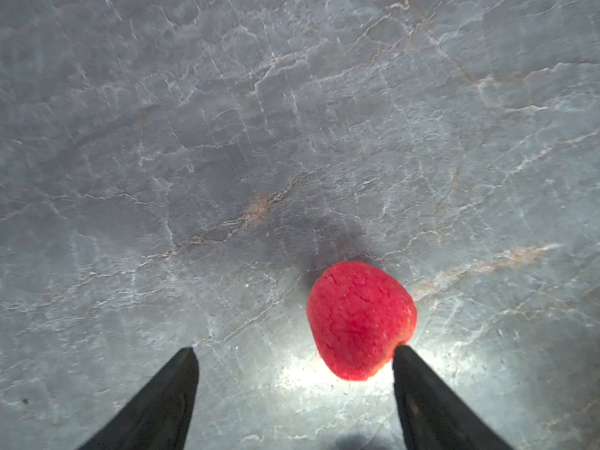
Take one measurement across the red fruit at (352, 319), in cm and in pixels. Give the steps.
True span ≈ 5.0 cm
Opposite edges: (319, 353), (394, 278)
Apparent span = sqrt((394 - 319)^2 + (353 - 278)^2) = 106 px
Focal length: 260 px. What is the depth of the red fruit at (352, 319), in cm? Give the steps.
Depth = focal length * true span / apparent span = 260 * 5.0 / 106 = 12.3 cm
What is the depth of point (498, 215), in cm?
16.0
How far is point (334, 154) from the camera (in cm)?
16.7
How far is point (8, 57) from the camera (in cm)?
18.3
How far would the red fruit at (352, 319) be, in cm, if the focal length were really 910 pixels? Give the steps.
Depth = focal length * true span / apparent span = 910 * 5.0 / 106 = 42.9 cm
